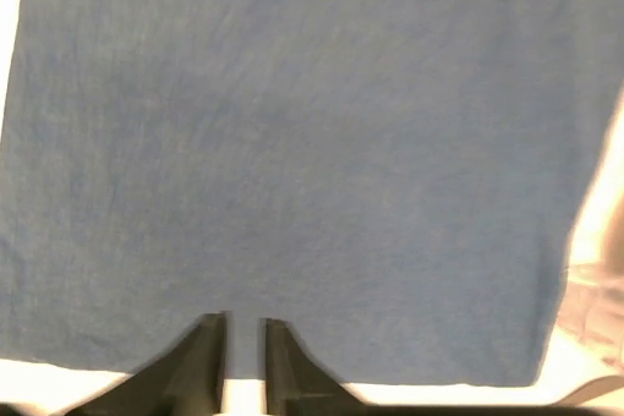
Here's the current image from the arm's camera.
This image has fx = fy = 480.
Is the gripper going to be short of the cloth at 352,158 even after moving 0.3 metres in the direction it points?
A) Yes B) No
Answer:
B
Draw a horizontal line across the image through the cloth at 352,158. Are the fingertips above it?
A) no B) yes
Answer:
A
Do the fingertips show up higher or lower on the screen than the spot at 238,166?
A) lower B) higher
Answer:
A
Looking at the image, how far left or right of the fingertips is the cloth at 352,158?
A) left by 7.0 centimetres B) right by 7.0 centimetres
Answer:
B
